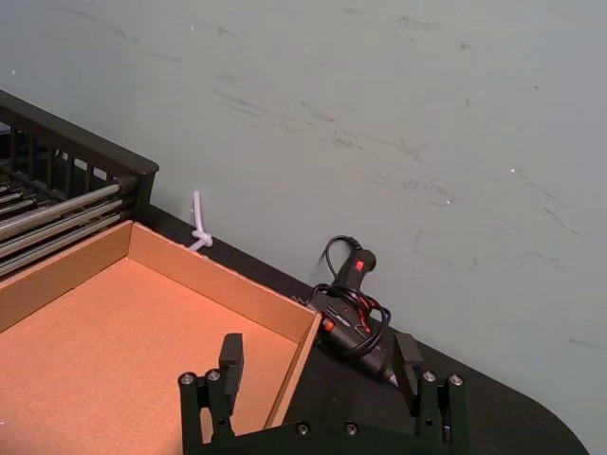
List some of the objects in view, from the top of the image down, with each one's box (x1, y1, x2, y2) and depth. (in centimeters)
- black metal roller rack: [0, 90, 158, 280], 39.1 cm
- cardboard box: [0, 222, 319, 455], 27.6 cm

